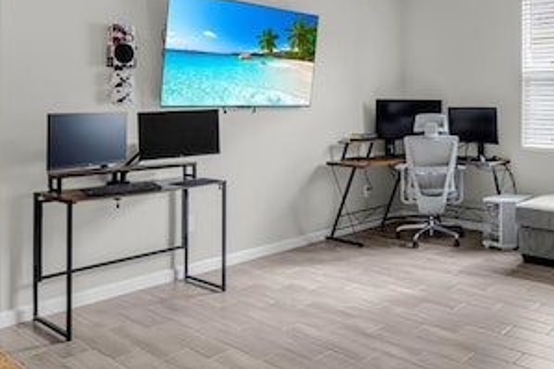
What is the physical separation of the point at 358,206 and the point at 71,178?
284cm

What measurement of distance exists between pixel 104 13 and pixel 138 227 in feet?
4.80

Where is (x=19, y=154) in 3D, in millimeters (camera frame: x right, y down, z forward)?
(-1465, -204, 3746)

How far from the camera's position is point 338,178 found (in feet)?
18.4

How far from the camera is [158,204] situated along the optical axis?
4372mm

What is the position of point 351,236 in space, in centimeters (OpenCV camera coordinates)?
(75, 50, 559)

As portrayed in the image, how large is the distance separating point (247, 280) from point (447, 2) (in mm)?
3492

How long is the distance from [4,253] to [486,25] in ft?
14.4

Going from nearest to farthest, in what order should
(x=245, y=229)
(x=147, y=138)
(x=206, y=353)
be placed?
(x=206, y=353) → (x=147, y=138) → (x=245, y=229)

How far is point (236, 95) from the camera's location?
459 centimetres

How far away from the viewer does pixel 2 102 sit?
3.65m

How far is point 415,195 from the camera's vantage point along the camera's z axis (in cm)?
504

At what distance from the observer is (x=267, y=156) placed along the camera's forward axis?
498cm

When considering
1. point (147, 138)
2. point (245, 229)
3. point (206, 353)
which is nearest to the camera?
point (206, 353)

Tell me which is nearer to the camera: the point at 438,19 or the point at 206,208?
the point at 206,208

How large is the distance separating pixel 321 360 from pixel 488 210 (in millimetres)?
2542

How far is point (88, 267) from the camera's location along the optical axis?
390cm

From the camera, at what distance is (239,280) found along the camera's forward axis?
14.4ft

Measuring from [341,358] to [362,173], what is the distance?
301 cm

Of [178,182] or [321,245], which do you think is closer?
[178,182]

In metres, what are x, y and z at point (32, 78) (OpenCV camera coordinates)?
(-1.42, -0.66, 3.73)

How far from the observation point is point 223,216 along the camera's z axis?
4230 millimetres
